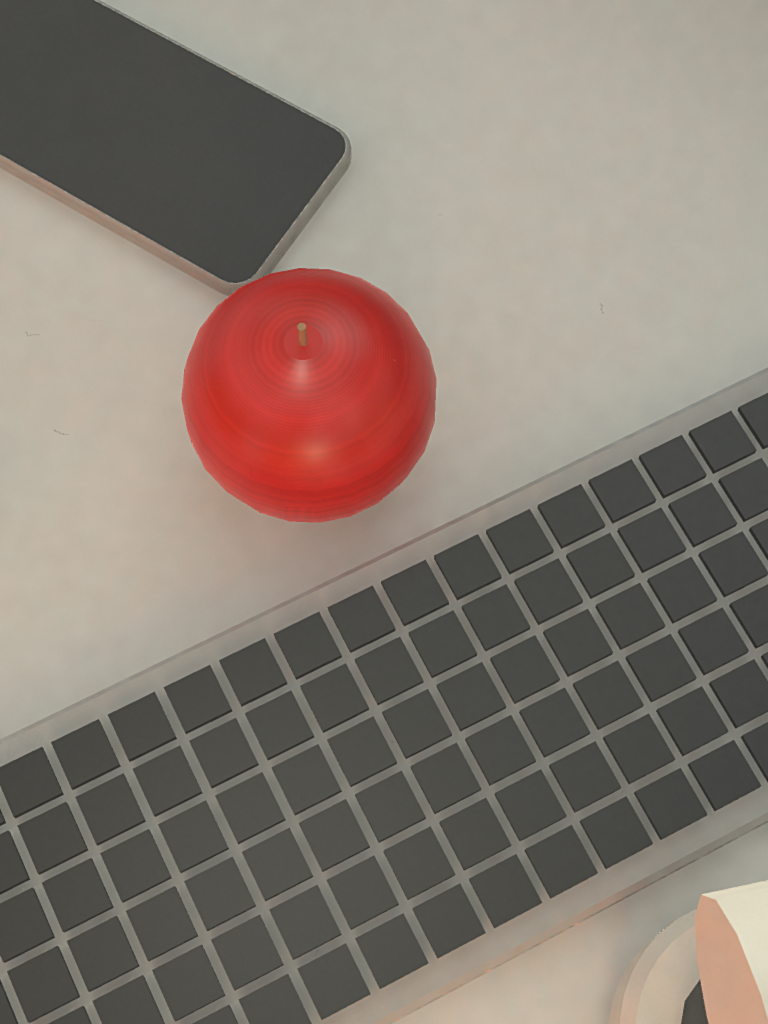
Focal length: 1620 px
I need to know which is nearer the camera, the point at (186, 231) or the point at (275, 422). Answer: point at (275, 422)
For this photo, is the point at (475, 709) or the point at (257, 44) closer to the camera? Answer: point at (475, 709)
What distance separates the point at (67, 378) from the camera? Give it in m. Number only. Answer: 0.560
How far does the point at (424, 323) lie from the point of view of this shot? Give it in m. Number only. Answer: 0.566
What is the distance between the camera and the point at (644, 545)? Give it in m. Number only. Answer: 0.518
In three-dimensional space, how far apart are the point at (644, 545) and the point at (257, 44)? Give it in m. Number only. Answer: 0.245
